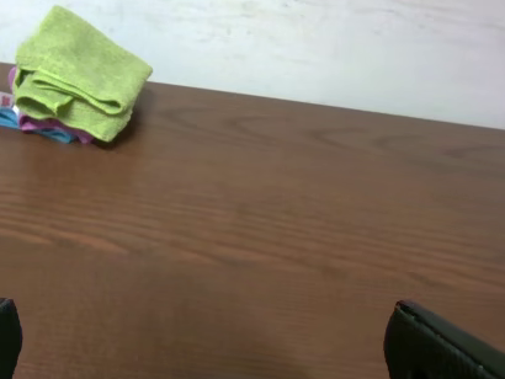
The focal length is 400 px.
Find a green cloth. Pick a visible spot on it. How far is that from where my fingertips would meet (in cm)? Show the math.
Where the fingertips would meet: at (196, 321), depth: about 9.5 cm
Green cloth: at (80, 79), depth: about 41.0 cm
Ahead = object depth - fingertip depth = 41.0 - 9.5 = 31.5 cm
Right of the fingertips: about -12.2 cm
Down from the fingertips: about -13.7 cm
Distance = sqrt(ahead^2 + right^2 + down^2) = sqrt(31.5^2 + (-12.2)^2 + (-13.7)^2) = 36.5 cm
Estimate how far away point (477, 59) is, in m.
0.59
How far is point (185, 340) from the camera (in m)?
0.27
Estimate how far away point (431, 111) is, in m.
0.64
